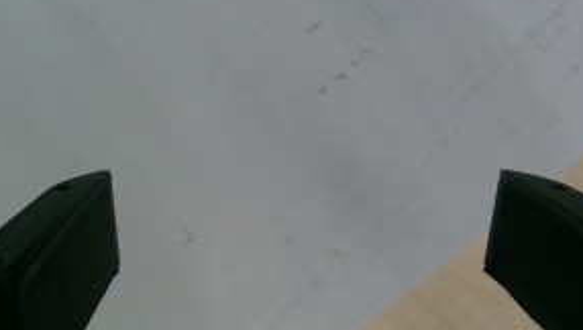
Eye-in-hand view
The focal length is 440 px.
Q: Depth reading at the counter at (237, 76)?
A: 22.3 cm
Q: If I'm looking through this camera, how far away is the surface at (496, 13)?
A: 22.4 cm
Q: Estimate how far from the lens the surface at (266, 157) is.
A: 23.1 cm
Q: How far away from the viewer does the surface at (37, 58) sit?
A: 21.7 cm
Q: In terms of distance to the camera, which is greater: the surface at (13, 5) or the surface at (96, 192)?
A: the surface at (13, 5)
